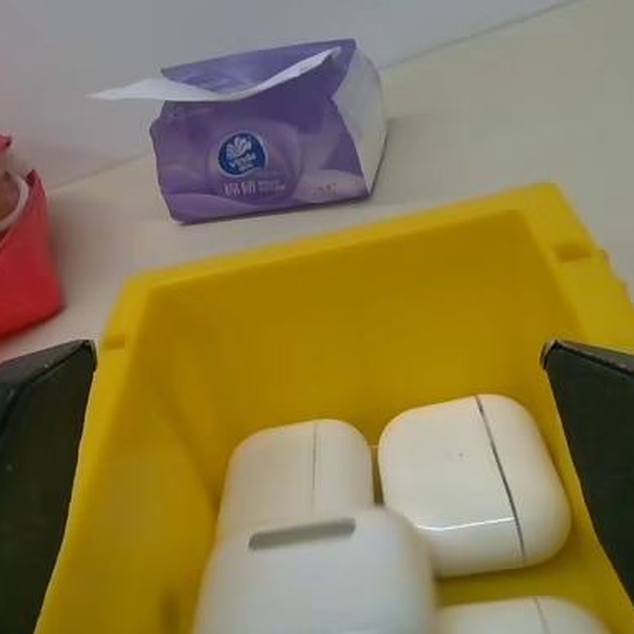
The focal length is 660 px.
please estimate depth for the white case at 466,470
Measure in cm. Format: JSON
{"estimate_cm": 15.9}
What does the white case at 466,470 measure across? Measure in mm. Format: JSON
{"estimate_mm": 41}
